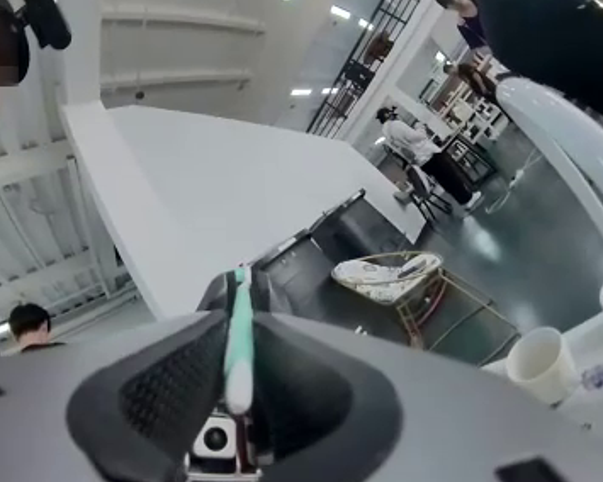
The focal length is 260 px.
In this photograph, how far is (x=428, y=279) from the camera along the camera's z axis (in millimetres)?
1131

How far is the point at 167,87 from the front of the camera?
4.799m

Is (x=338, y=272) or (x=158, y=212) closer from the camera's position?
(x=158, y=212)

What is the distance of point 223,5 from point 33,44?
216.52 inches

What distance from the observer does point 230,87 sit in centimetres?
619.9

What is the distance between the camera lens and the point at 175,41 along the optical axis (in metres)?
4.084

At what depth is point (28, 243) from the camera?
169.5 centimetres

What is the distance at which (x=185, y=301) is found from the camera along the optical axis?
84.9 centimetres

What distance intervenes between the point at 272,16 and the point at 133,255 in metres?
7.229

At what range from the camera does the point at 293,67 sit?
6334mm

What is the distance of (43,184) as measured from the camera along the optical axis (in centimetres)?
138.9

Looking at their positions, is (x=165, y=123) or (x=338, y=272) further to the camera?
(x=165, y=123)

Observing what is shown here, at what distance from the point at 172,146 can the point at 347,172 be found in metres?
2.335

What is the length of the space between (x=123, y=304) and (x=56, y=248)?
1.712 m

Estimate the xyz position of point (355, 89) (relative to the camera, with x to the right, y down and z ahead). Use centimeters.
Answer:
(146.8, -363.9, 565.4)

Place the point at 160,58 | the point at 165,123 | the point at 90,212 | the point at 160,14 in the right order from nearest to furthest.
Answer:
the point at 90,212, the point at 165,123, the point at 160,14, the point at 160,58

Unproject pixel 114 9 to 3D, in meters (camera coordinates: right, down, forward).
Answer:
(-3.217, -4.121, 2.633)

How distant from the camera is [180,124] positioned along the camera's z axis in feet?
8.469

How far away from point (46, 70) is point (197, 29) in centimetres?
510.1

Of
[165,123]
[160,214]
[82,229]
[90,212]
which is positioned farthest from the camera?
[165,123]

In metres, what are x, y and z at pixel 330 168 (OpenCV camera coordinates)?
(0.405, -0.951, 3.374)

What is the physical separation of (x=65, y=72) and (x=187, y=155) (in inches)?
60.36

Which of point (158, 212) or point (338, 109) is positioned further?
point (338, 109)
